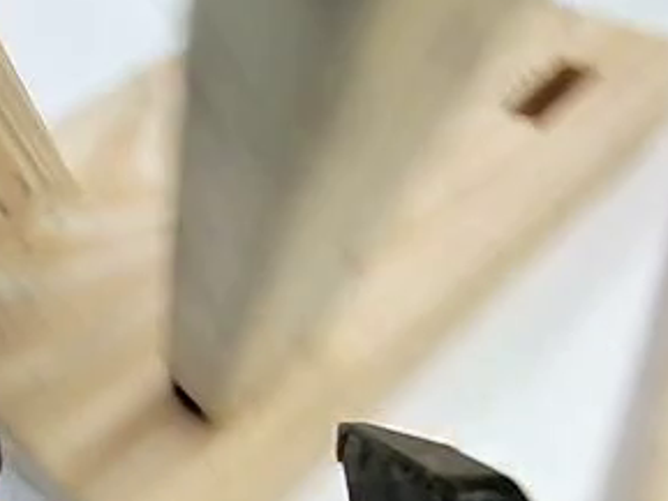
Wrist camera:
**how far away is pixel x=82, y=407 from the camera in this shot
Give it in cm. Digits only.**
15

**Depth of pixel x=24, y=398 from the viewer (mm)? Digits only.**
149

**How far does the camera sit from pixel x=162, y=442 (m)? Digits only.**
0.14

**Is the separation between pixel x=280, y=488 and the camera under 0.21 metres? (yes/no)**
yes

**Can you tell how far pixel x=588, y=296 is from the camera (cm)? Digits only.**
20

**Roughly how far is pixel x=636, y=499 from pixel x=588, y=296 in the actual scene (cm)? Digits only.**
6

